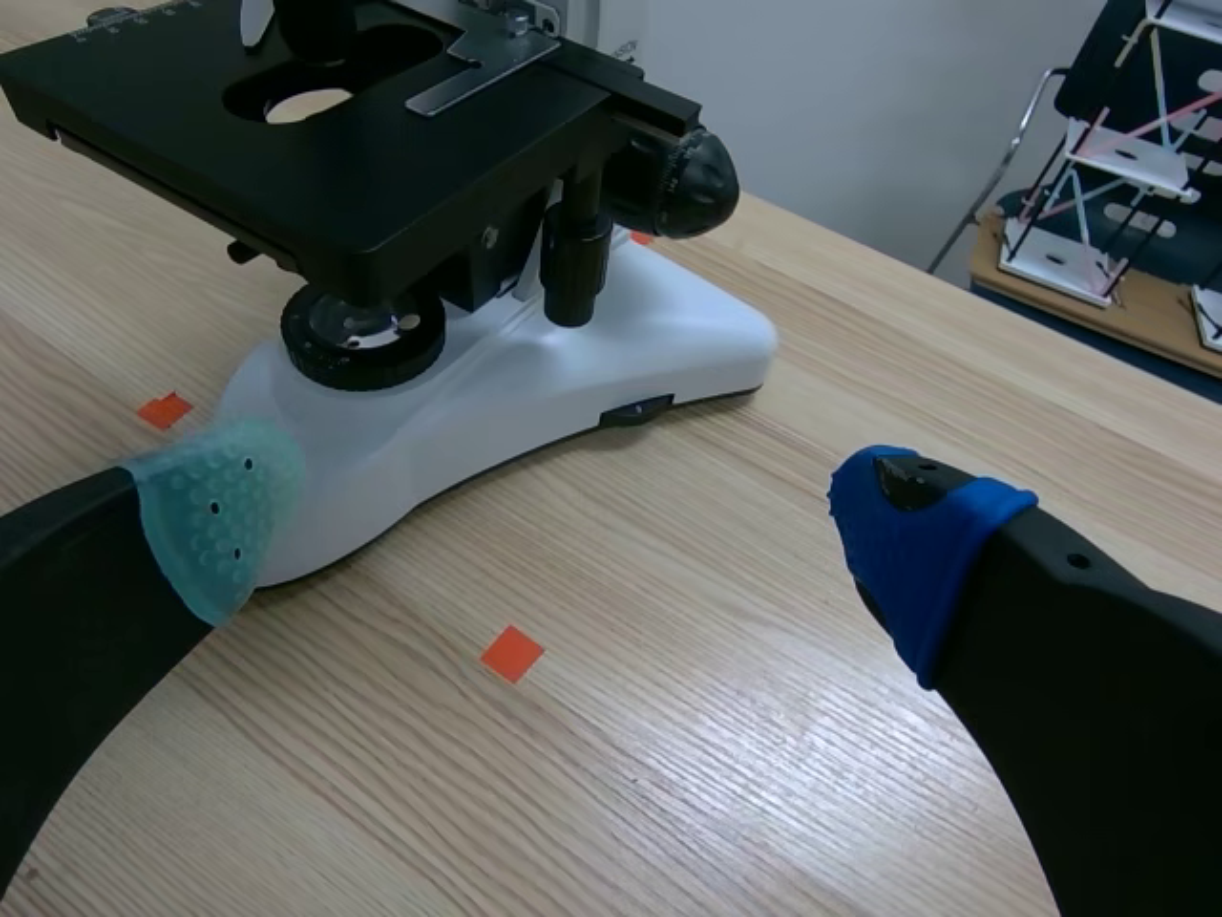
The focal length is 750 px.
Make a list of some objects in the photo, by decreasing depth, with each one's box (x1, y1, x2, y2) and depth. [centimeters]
1. white rack model: [999, 0, 1222, 308], 106.0 cm
2. orange tape square: [137, 392, 193, 430], 36.5 cm
3. orange tape square: [481, 627, 544, 684], 31.3 cm

